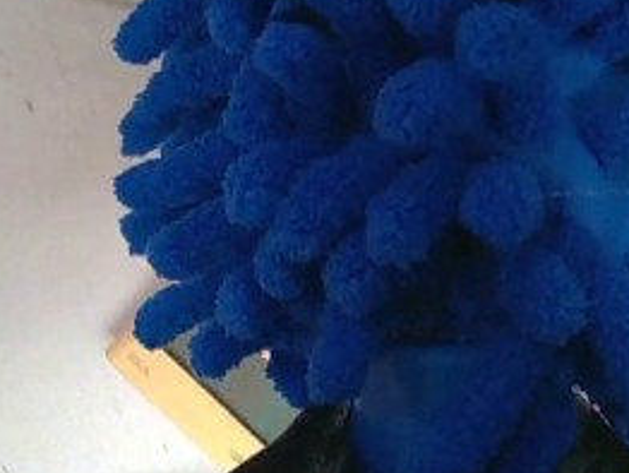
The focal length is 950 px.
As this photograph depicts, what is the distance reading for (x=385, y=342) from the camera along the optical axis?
10.8cm

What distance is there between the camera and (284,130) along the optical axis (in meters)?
0.113

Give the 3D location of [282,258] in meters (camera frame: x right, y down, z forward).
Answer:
(-0.003, 0.003, 0.111)

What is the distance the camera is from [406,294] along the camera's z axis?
0.107 metres

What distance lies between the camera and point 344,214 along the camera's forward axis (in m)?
0.105

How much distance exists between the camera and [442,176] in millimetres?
101

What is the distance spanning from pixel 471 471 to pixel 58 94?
0.838ft

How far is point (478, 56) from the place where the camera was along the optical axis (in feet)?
0.320

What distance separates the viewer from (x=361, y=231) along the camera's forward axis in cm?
10.6

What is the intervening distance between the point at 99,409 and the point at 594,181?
269 millimetres

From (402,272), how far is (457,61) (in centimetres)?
2.4

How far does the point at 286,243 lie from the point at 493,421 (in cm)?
3.0

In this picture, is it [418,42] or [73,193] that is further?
[73,193]

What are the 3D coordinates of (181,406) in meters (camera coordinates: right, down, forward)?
(-0.042, 0.056, 0.315)

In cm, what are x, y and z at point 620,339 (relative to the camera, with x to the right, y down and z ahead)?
(3.4, 1.1, 10.1)

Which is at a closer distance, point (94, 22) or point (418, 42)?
point (418, 42)

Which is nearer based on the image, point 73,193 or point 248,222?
point 248,222

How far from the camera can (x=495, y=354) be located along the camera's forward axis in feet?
0.335

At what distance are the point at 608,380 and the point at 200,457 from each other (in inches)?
9.85

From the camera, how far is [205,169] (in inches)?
4.80
